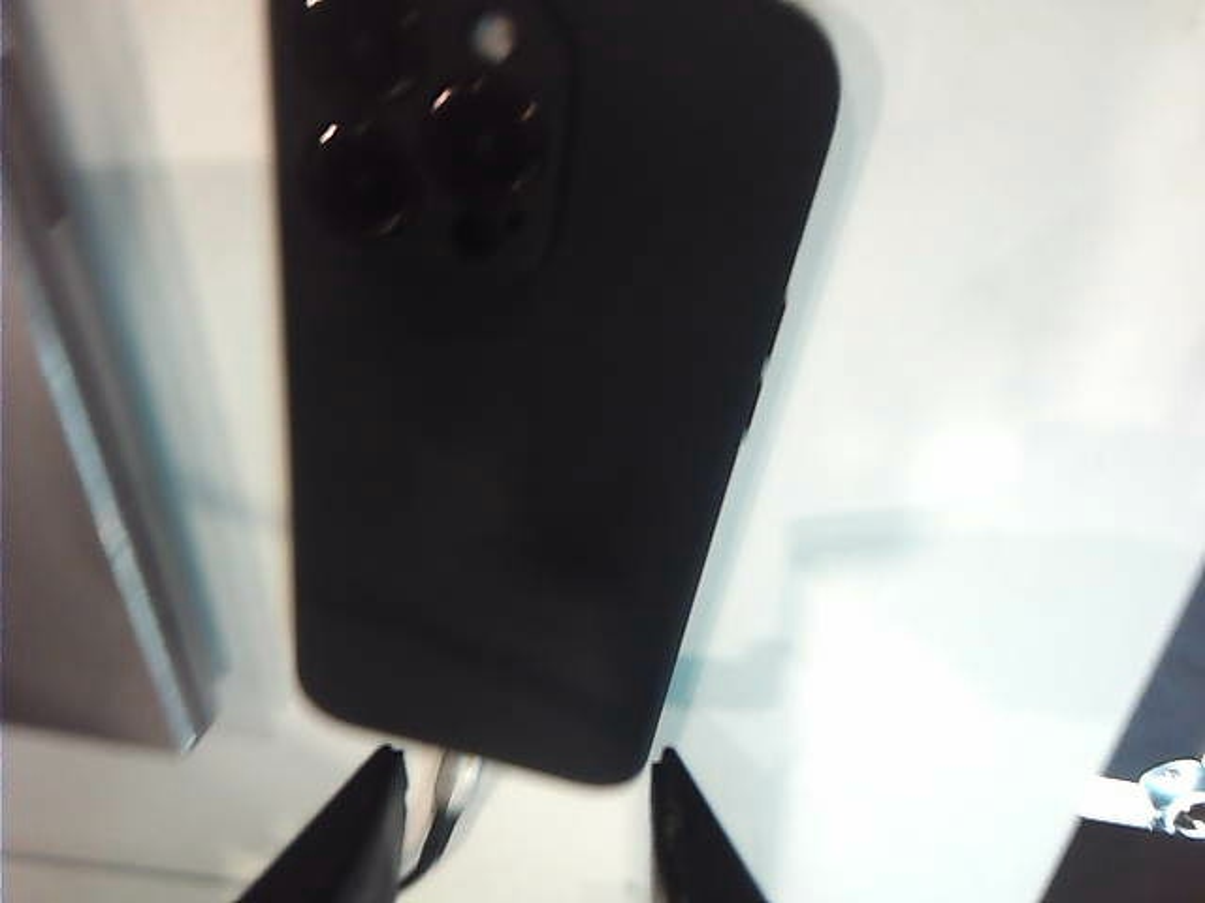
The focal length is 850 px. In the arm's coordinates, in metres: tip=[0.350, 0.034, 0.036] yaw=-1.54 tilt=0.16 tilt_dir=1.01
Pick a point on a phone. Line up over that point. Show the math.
Phone: pixel (546, 198)
Going straight down, the gripper lands at: (619, 497)
Gap right in the image ≈ -0.011 m
Gap up in the image ≈ 0.053 m
Image right, in the arm's axes = (cos(yaw), sin(yaw)) = (cos(-1.54), sin(-1.54)) = (0.031, -1.000)
Image up, in the arm's axes = (-sin(yaw), cos(yaw)) = (1.000, 0.031)
Move = gap right × image right + gap up × image up = -0.011 × (0.031, -1.000) + 0.053 × (1.000, 0.031) = (0.053, 0.013) m
Target = tip + move = (0.350, 0.034) + (0.053, 0.013) = (0.403, 0.047) m
Length of the move = √(0.053² + 0.013²) = 0.055 m
Lined up before moving (within 0.02 m)? 0.055 ≥ 0.02, so no
